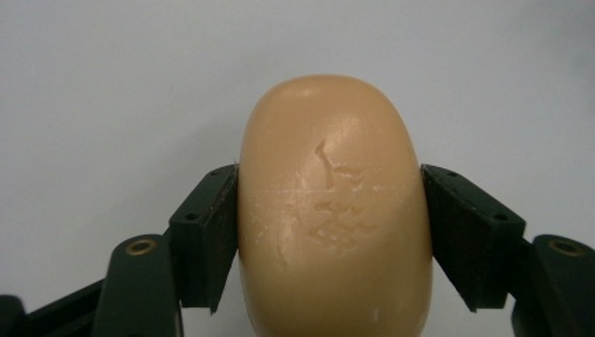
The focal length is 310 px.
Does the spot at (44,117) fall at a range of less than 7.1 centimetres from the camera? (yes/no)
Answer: No
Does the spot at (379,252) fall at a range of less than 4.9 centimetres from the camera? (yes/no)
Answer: No
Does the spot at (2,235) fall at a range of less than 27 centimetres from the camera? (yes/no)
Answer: Yes
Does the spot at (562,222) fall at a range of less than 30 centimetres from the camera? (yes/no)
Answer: Yes
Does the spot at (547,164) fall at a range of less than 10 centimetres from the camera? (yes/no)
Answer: No
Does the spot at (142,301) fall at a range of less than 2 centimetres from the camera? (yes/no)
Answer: No
